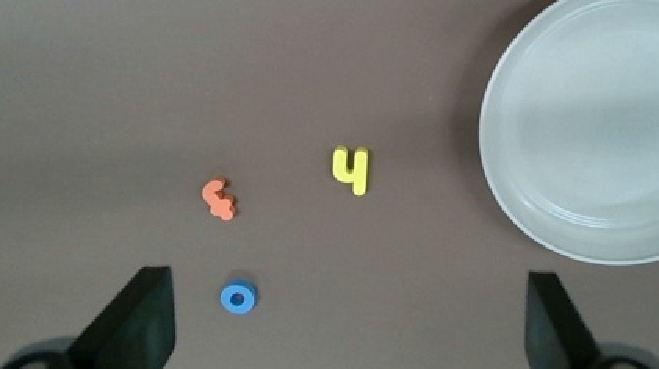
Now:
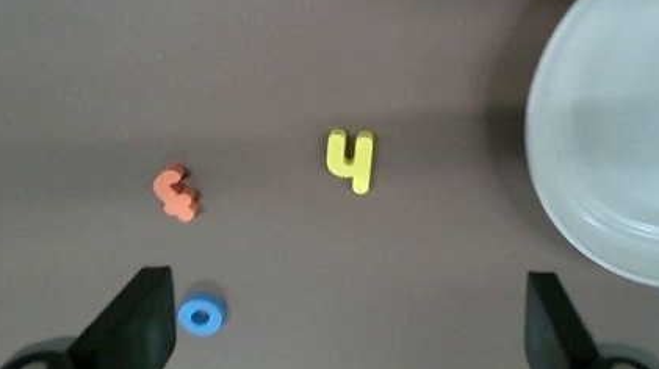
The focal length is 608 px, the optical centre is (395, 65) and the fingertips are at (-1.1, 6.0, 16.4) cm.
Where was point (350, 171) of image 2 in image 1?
[351, 177]
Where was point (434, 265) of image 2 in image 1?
[420, 253]
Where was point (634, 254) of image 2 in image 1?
[572, 237]
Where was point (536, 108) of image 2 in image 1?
[487, 124]
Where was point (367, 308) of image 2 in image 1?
[369, 290]
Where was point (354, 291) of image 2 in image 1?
[358, 276]
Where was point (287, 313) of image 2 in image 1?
[305, 295]
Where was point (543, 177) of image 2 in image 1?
[496, 177]
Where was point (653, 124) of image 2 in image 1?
[579, 134]
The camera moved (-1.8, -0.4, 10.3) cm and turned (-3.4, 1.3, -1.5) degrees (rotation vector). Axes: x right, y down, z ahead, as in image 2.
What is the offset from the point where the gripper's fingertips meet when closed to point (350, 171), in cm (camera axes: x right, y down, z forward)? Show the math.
Same point in image 1: (351, 177)
Lens distortion: small
Corrected for the turn = (351, 177) rotated by (3.4, -1.3, 1.5) degrees = (335, 139)
Parallax in y = 139 - 171 = -32 px
Pixels from centre = 139 - 65 = 74 px
Depth = (focal length * move down - pixels from centre * move ahead) / parallax = (608 * (-0.4) - 74 * 10.3) / (-32) = (-243.2 - 762.2) / (-32) = -1005.4 / (-32) = 31.4 cm
Right of the camera = (x - centre x) * depth / focal length = (350 - 395) * 31.4 / 608 = -2.3 cm
Down from the camera = (y - centre y) * depth / focal length = (171 - 65) * 31.4 / 608 = 5.5 cm
From the fingertips = (right, down, depth) - fingertips = (-2.3, 5.5, 31.4) - (-1.1, 6.0, 16.4) = (-1.2, -0.5, 15.0) cm
Between the fingers? no
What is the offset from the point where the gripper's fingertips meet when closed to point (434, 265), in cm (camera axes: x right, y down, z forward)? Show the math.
Same point in image 1: (420, 253)
Lens distortion: small
Corrected for the turn = (420, 253) rotated by (3.4, -1.3, 1.5) degrees = (402, 214)
Parallax in y = 214 - 265 = -51 px
Pixels from centre = 214 - 65 = 149 px
Depth = (focal length * move down - pixels from centre * move ahead) / parallax = (608 * (-0.4) - 149 * 10.3) / (-51) = (-243.2 - 1534.7) / (-51) = -1777.9 / (-51) = 34.9 cm
Right of the camera = (x - centre x) * depth / focal length = (434 - 395) * 34.9 / 608 = 2.2 cm
Down from the camera = (y - centre y) * depth / focal length = (265 - 65) * 34.9 / 608 = 11.5 cm
From the fingertips = (right, down, depth) - fingertips = (2.2, 11.5, 34.9) - (-1.1, 6.0, 16.4) = (3.3, 5.5, 18.5) cm
Between the fingers? no
